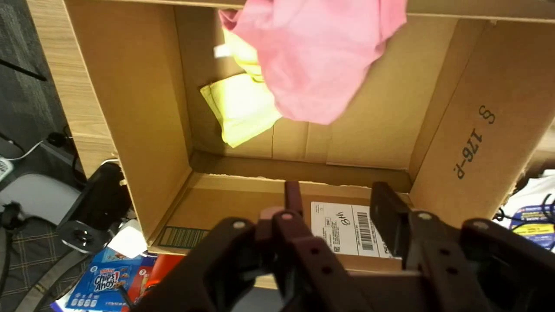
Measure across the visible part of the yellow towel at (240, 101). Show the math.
Physical size ≈ 12.1 cm
Edge pixels: (229, 77), (256, 135)
Size in the image = √((256 - 229)² + (135 - 77)²) = 64 px
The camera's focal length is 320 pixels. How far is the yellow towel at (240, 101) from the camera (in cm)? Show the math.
Distance from the camera = focal length · physical size / size in the image = 320 · 12.1 / 64 = 60.5 cm
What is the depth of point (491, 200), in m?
0.383
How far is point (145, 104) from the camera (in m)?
0.438
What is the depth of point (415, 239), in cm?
11.1
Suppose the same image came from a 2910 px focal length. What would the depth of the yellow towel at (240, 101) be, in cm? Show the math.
Distance from the camera = focal length · physical size / size in the image = 2910 · 12.1 / 64 = 550.2 cm
